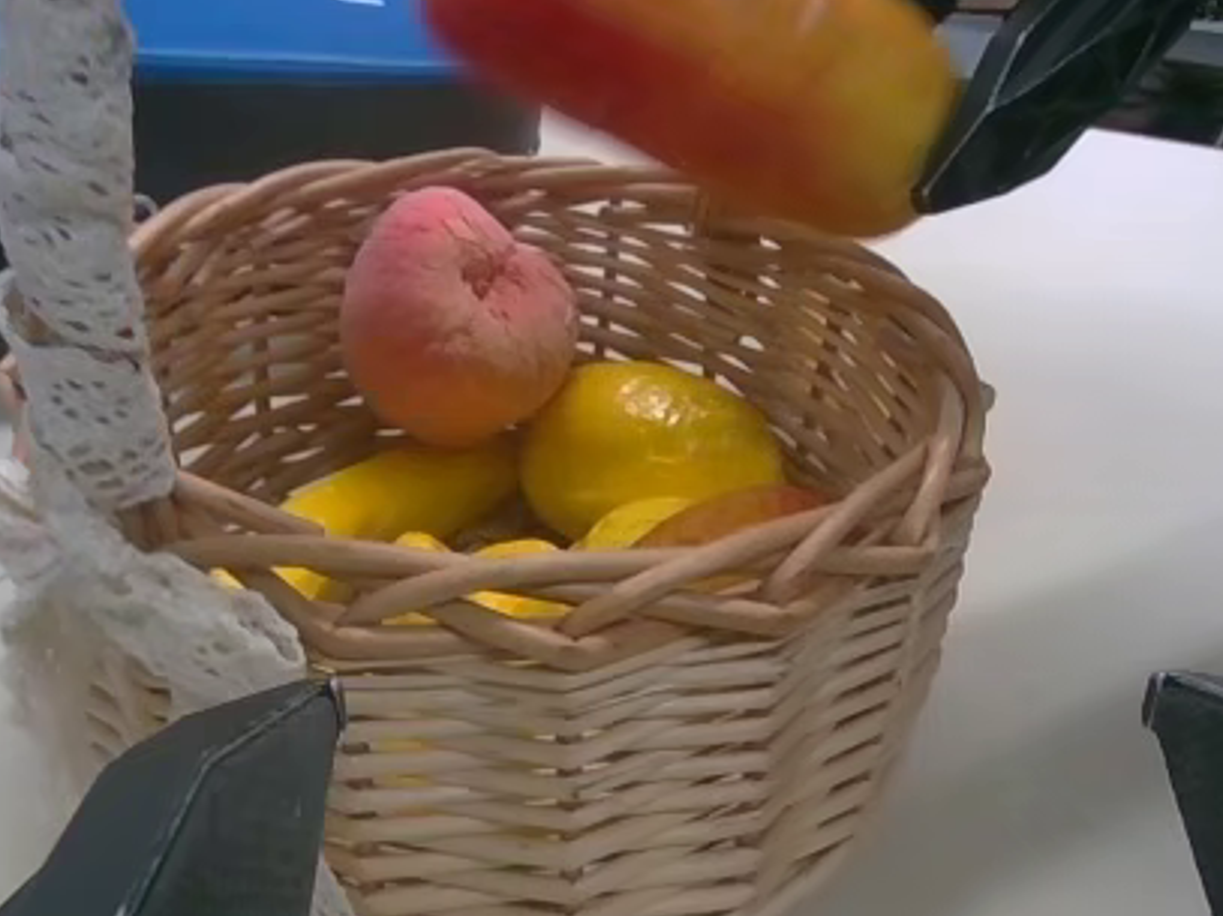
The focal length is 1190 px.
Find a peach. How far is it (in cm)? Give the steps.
Location: (455, 310)
Edges: (355, 255), (545, 397)
Size in the image = √((545 - 355)² + (397 - 255)²) = 237 px
Real size ≈ 5.9 cm
Distance = focal length · real size / size in the image = 1190 · 5.9 / 237 = 29.6 cm
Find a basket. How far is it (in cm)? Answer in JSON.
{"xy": [596, 791], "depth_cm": 19.0}
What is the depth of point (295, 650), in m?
0.171
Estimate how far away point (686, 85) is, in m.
0.196
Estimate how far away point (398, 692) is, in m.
0.176
